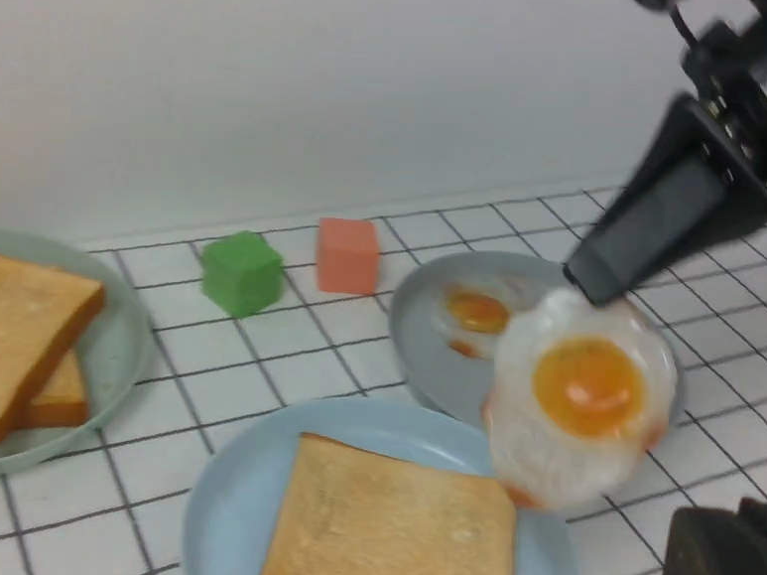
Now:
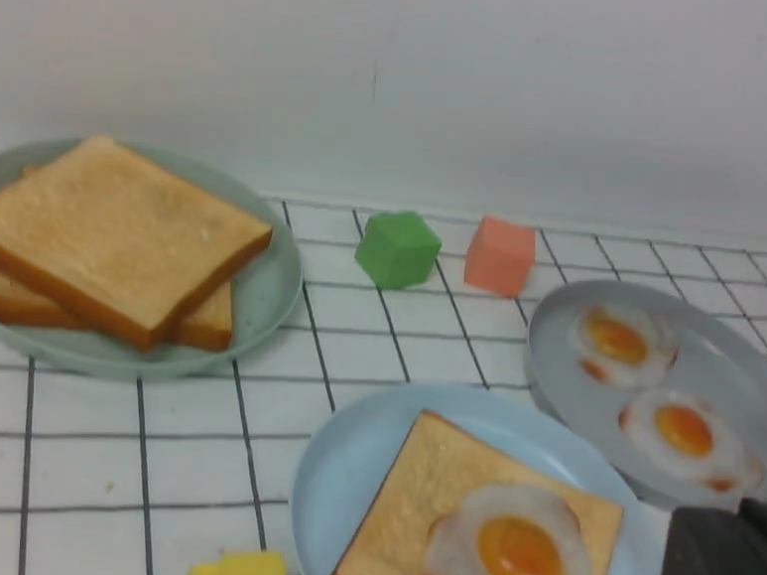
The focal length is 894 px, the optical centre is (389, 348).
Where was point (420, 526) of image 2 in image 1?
[321, 553]
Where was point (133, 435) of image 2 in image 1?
[8, 534]
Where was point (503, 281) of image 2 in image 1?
[355, 280]
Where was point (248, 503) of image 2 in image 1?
[142, 574]
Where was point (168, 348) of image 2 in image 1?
[24, 434]
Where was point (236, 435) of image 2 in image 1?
[116, 507]
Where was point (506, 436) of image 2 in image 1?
[390, 436]
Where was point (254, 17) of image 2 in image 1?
[39, 75]
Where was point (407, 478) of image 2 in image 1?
[298, 507]
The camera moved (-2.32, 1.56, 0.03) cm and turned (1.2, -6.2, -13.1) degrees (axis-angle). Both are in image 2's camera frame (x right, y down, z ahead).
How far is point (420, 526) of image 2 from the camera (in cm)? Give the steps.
In image 1: (321, 553)
Lens distortion: small
Corrected for the turn = (321, 553) rotated by (-1.2, 6.2, 13.1) degrees = (370, 562)
Parallax in x = 370 - 420 = -50 px
Pixels from centre = 370 - 389 = -19 px
Depth = (focal length * move right - pixels from centre * move ahead) / parallax = (894 * (-2.32) - (-19) * 0.03) / (-50) = (-2074.08 - (-0.57)) / (-50) = -2073.51 / (-50) = 41.5 cm
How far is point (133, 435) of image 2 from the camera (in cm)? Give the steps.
In image 1: (8, 534)
Lens distortion: small
Corrected for the turn = (8, 534) rotated by (-1.2, 6.2, 13.1) degrees = (83, 468)
Parallax in x = 83 - 133 = -50 px
Pixels from centre = 83 - 389 = -306 px
Depth = (focal length * move right - pixels from centre * move ahead) / parallax = (894 * (-2.32) - (-306) * 0.03) / (-50) = (-2074.08 - (-9.18)) / (-50) = -2064.9 / (-50) = 41.3 cm
